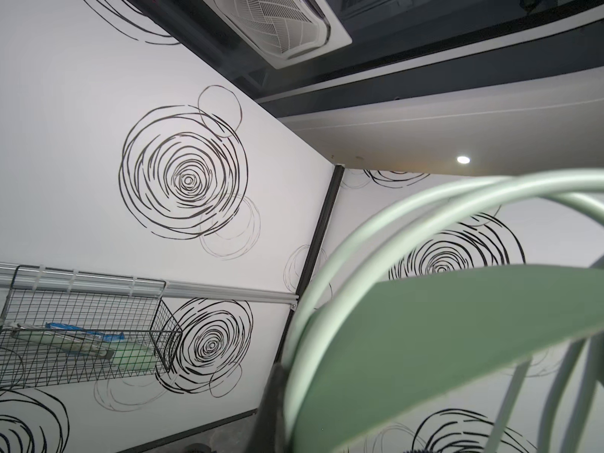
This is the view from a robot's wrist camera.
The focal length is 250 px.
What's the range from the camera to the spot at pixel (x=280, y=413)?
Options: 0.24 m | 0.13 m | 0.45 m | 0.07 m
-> 0.07 m
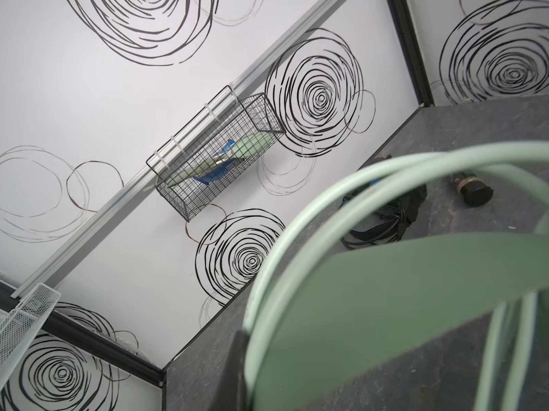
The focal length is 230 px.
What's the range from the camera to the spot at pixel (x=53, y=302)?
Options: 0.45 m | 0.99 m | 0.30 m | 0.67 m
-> 0.45 m
